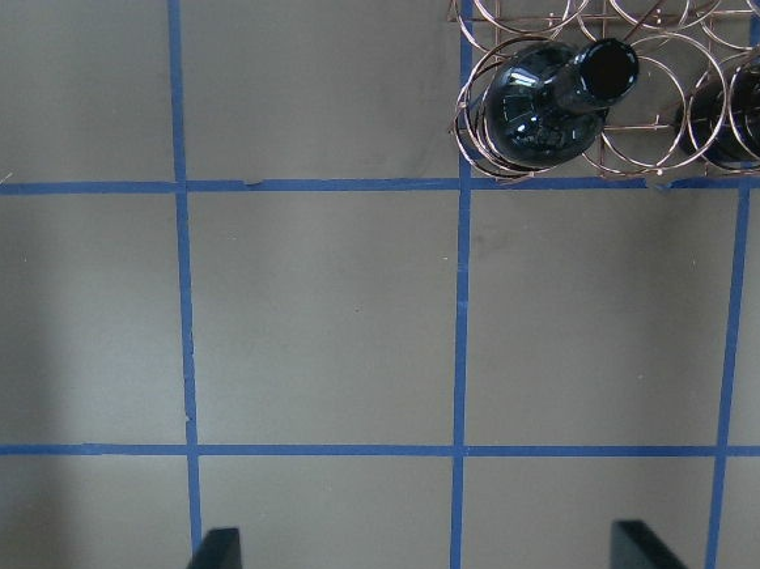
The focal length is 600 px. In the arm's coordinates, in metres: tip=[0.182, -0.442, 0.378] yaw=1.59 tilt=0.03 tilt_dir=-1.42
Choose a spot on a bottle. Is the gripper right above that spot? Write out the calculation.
Bottle: at (550, 97)
Spot straight below the gripper: (405, 337)
Gap right in the picture ≈ 0.075 m
Gap up in the picture ≈ 0.157 m
Picture right, in the arm's axes = (cos(yaw), sin(yaw)) = (cos(1.59), sin(1.59)) = (-0.019, 1.000)
Picture up, in the arm's axes = (-sin(yaw), cos(yaw)) = (-1.000, -0.019)
Move = gap right · picture right + gap up · picture up = 0.075 · (-0.019, 1.000) + 0.157 · (-1.000, -0.019) = (-0.158, 0.072) m
New position = tip + move = (0.182, -0.442) + (-0.158, 0.072) = (0.024, -0.370) m
Length of the move = √((-0.158)² + 0.072²) = 0.174 m
Lined up (within 0.02 m)? 0.174 ≥ 0.02, so no
